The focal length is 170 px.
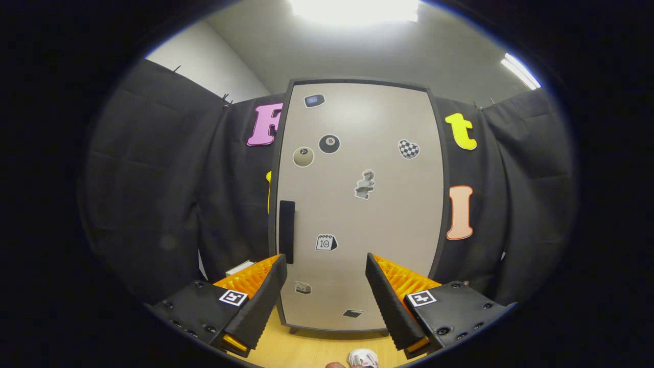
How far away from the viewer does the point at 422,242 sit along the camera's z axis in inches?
12.01

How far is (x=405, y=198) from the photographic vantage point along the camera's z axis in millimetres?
312

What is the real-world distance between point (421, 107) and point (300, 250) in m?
0.47

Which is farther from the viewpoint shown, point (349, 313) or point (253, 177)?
point (253, 177)

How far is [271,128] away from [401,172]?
0.82 meters

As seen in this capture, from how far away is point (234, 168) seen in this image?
86.8 centimetres

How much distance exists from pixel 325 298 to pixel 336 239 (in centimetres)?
19.4

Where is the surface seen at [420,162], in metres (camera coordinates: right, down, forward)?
(0.186, -0.067, 0.311)

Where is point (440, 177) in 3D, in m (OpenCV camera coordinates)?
(0.234, -0.034, 0.303)

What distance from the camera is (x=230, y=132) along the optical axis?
90.0 cm

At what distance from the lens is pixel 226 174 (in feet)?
2.84

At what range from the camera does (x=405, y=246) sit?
310mm

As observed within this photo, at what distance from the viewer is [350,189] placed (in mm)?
324

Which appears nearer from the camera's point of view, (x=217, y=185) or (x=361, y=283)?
(x=361, y=283)

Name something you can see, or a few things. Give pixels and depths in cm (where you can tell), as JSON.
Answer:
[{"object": "shoe cabinet", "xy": [357, 204], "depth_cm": 32.2}, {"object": "black vertical handle", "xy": [286, 231], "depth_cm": 31.4}, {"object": "light wooden floor", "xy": [306, 347]}]

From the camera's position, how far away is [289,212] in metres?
0.31

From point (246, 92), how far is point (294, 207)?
2.29m
